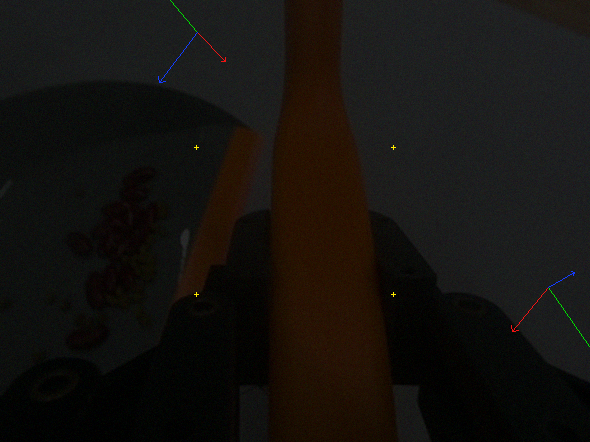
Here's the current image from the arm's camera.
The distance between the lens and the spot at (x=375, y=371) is 7 cm.
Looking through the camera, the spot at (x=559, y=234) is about 20 cm away.
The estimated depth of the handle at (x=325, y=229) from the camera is 9 cm.
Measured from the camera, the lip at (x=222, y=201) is 20 cm away.
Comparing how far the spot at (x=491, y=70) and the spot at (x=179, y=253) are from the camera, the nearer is the spot at (x=179, y=253).
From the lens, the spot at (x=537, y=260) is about 19 cm away.
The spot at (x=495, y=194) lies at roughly 21 cm from the camera.
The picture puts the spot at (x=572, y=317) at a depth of 17 cm.
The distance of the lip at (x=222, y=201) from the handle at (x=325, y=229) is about 12 cm.
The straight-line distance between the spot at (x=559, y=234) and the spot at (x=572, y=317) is 4 cm.
